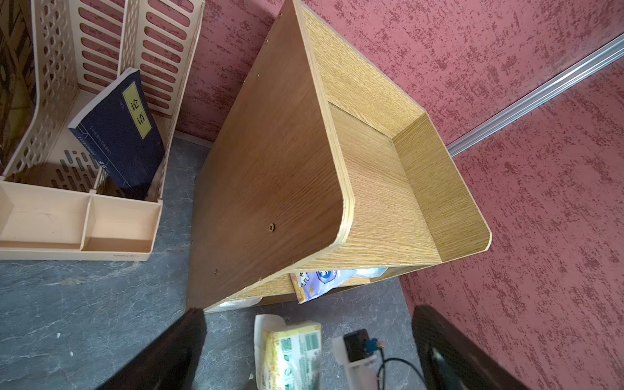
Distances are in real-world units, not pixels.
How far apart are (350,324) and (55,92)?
2.433 feet

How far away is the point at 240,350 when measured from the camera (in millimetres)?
411

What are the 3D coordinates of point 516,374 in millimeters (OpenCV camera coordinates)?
(561, 461, 591)

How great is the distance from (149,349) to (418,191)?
1.399ft

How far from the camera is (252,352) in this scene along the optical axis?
0.421m

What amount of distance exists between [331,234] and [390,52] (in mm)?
479

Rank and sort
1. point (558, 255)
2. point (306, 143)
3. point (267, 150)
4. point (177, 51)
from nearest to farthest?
1. point (306, 143)
2. point (267, 150)
3. point (177, 51)
4. point (558, 255)

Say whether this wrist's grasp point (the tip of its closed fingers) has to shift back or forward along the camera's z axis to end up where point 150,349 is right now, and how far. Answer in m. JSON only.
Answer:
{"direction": "back", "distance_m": 0.026}

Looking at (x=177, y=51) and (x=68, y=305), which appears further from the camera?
(x=177, y=51)

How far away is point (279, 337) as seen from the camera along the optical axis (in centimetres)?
33.7

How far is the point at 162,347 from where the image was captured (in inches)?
2.79

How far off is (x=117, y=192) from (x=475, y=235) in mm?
613

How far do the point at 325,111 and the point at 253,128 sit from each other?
0.406 feet

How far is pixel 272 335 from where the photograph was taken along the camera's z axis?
342mm

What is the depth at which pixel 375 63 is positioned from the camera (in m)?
0.484

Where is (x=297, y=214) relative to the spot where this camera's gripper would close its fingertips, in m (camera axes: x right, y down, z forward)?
(-0.009, -0.035, 0.069)

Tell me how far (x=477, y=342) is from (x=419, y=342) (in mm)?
827

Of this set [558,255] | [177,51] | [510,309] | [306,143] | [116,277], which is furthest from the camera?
[510,309]

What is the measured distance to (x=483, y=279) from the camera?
681mm

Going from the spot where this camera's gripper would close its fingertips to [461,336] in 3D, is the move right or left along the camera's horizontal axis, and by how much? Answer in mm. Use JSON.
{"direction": "right", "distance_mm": 50}

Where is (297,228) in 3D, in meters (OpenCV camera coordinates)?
(-0.009, 0.025, 0.161)

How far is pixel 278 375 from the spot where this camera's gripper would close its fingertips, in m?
0.303

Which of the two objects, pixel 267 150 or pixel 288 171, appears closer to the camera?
pixel 288 171

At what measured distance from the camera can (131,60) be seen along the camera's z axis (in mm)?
375

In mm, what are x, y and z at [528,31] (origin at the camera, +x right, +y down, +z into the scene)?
(477, -330, 475)

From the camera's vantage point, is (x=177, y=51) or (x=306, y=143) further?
(x=177, y=51)

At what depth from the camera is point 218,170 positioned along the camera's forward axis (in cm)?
35.2
